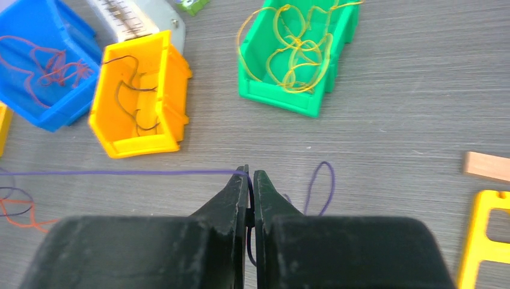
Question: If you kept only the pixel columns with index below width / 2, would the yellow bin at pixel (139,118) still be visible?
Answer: Yes

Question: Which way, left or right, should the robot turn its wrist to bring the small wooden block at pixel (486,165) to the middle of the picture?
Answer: Right

